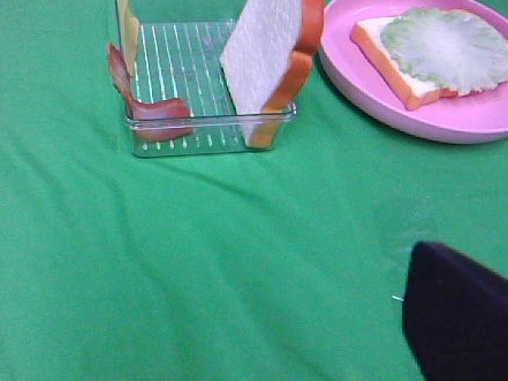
Along the image's vertical axis, the slice at (273, 43) is displaced from the green cloth at (196, 294) in this direction: up.
For the slice at (273, 43) to get to the green cloth at (196, 294), it must be dragged across the image to the left.
